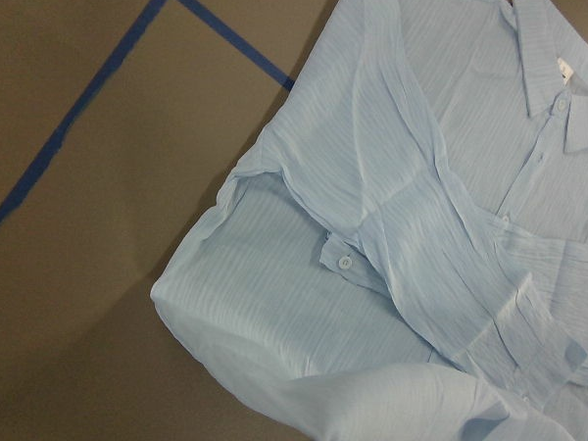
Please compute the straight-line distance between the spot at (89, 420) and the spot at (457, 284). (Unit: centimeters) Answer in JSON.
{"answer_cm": 34.5}
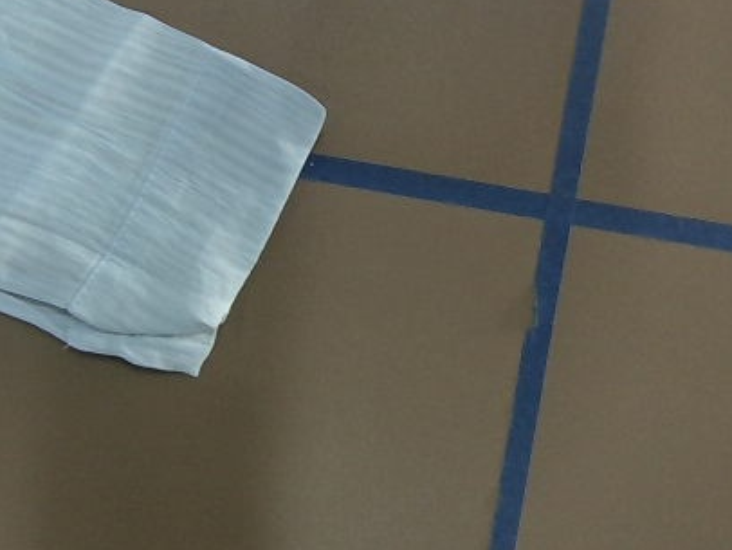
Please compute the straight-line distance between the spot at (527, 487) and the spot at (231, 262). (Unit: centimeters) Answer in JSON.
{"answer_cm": 13.8}
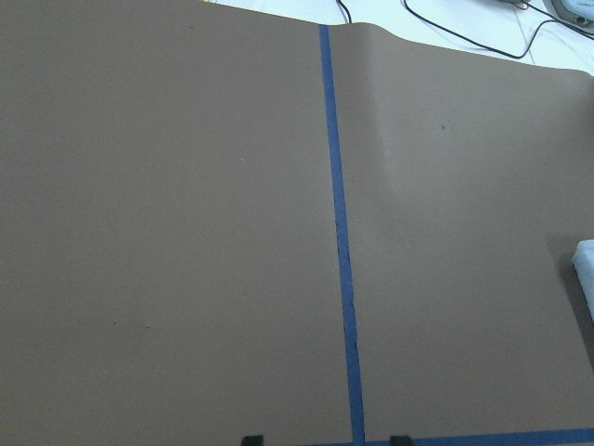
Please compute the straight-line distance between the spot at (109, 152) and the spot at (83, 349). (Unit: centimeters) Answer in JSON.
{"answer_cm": 14.8}
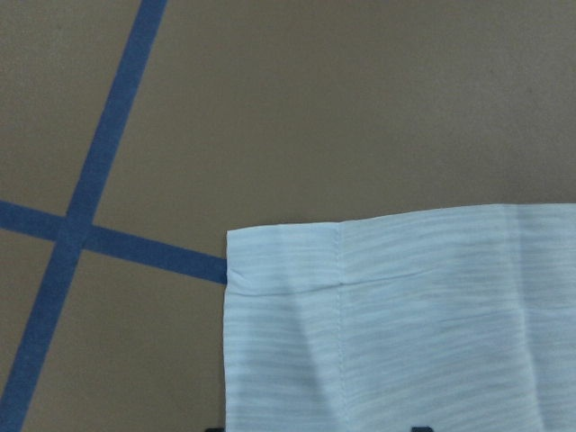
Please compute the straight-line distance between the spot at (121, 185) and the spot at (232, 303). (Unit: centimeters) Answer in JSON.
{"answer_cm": 6.4}
